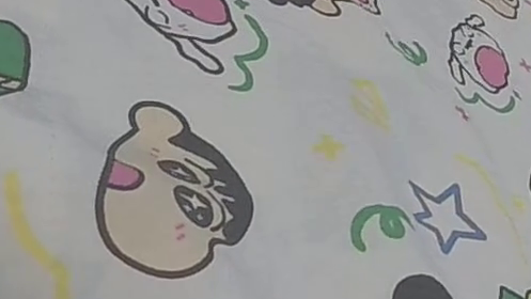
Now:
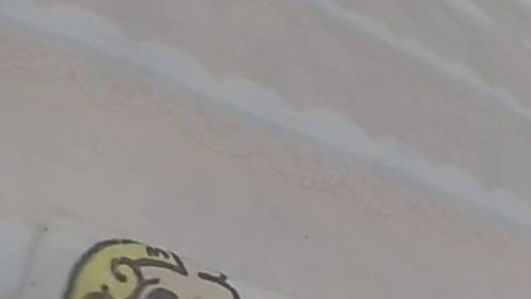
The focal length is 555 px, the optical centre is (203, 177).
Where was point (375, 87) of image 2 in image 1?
out of view
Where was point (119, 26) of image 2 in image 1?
out of view
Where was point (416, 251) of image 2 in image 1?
out of view
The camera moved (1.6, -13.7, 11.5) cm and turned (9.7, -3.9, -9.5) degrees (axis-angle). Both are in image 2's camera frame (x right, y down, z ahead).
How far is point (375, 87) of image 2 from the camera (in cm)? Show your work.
In image 1: out of view, so can't triangulate
Depth ≈ 21.0 cm
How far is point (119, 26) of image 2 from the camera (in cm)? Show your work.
In image 1: out of view, so can't triangulate
Depth ≈ 16.8 cm
